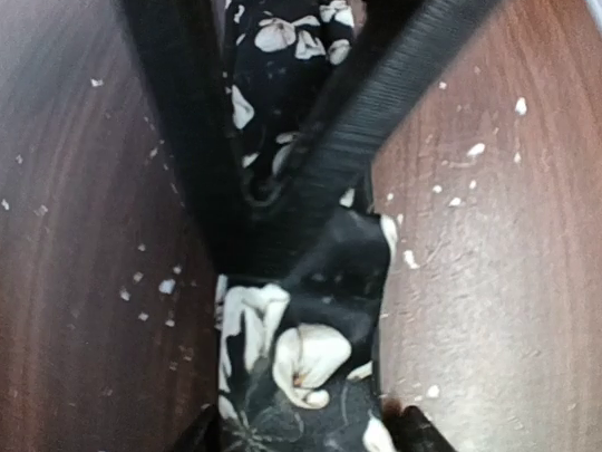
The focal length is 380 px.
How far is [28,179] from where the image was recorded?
5.15 inches

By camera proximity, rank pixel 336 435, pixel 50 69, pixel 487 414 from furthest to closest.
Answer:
1. pixel 50 69
2. pixel 487 414
3. pixel 336 435

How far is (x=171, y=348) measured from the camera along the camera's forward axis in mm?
106

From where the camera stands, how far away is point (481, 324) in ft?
0.332

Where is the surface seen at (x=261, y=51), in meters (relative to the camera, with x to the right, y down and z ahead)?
(-0.014, -0.062, 0.123)

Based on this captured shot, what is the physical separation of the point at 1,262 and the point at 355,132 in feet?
0.487

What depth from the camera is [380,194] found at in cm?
11.7

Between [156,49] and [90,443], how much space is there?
0.120m

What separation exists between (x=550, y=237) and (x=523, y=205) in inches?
0.57

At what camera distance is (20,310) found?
0.113 m

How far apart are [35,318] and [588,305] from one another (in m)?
0.195

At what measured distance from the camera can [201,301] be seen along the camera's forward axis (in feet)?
0.361

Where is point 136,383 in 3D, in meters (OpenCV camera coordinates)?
(-0.052, 0.049, 0.103)

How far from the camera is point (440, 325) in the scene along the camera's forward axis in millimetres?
102

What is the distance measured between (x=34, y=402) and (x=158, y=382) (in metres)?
0.055

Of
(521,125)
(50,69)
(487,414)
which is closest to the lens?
(487,414)

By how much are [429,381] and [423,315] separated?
2.0 centimetres

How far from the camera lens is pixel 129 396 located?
0.333ft

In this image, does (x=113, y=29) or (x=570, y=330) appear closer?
(x=570, y=330)

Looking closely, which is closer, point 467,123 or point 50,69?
point 467,123

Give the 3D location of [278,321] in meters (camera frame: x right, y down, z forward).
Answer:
(-0.005, 0.020, 0.078)

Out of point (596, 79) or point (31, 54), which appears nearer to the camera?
point (596, 79)

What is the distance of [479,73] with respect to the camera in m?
0.131
